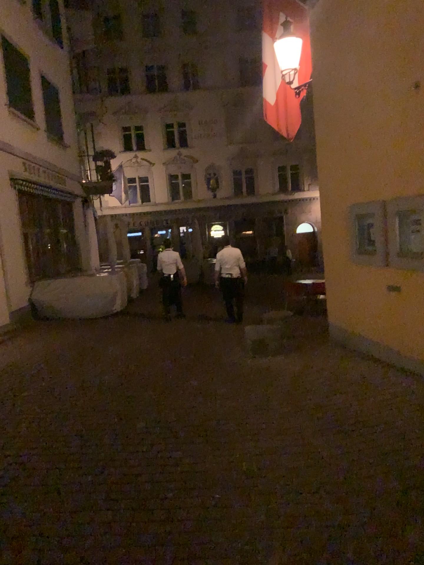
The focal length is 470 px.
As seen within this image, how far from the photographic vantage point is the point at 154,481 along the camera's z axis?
2.94m

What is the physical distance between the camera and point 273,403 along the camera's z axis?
4219mm

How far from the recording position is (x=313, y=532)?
7.76 ft

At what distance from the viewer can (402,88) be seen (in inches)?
176

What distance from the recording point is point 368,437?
338cm

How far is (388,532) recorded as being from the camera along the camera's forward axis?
2.32 metres

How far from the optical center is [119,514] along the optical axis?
2.61 m

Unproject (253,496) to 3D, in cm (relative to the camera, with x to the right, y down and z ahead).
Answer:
(25, 127, 270)

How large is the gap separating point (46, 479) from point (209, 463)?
1.06 m

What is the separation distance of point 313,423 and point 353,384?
994mm

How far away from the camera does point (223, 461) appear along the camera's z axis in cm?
317

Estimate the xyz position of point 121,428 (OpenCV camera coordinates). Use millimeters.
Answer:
(-725, 1231, 3807)

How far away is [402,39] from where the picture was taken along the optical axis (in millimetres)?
4363

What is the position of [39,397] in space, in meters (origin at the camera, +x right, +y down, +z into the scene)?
(-1.69, 1.19, 4.64)
